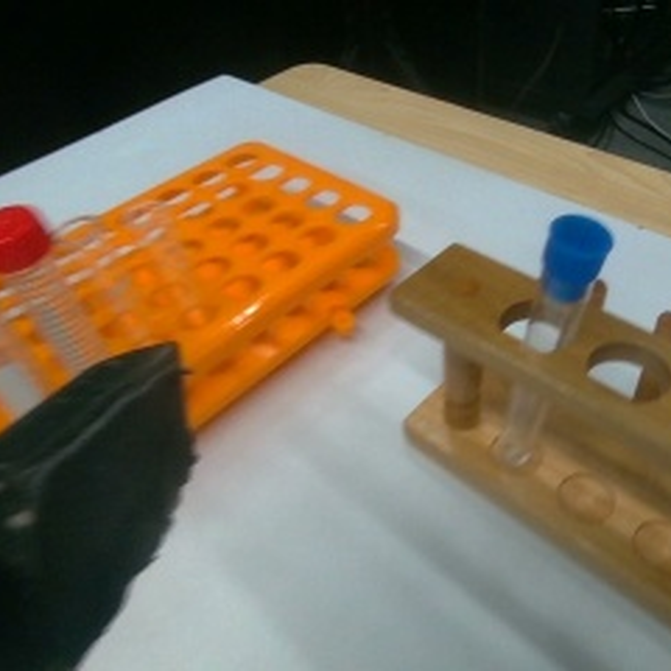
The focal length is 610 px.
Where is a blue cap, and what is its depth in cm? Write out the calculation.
Pixel: (577, 250)
Opposite edges: (560, 300), (587, 218)
Apparent size = √((587 − 560)² + (300 − 218)²) = 86 px
Actual size ≈ 2.2 cm
Depth = focal length × actual size / apparent size = 610 × 2.2 / 86 = 15.6 cm
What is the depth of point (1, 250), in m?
0.17
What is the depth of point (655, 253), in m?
0.33
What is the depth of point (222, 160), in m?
0.34
